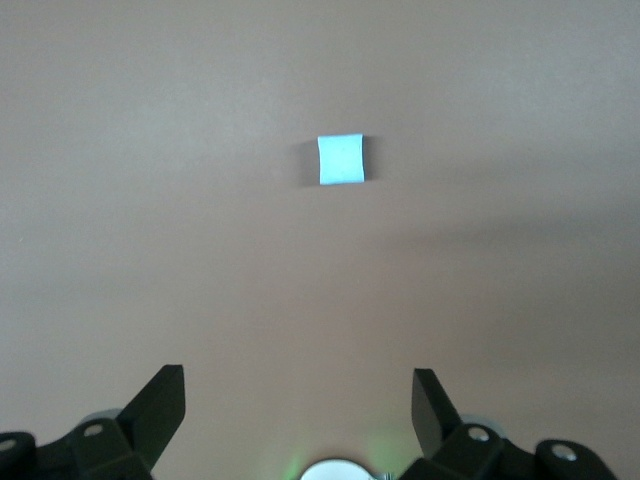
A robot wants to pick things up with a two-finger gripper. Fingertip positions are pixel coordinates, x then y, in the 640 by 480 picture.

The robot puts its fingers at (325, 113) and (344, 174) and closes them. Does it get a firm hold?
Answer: No

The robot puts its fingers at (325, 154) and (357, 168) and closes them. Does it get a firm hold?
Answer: No

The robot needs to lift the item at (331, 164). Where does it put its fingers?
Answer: [[313, 160], [368, 158]]

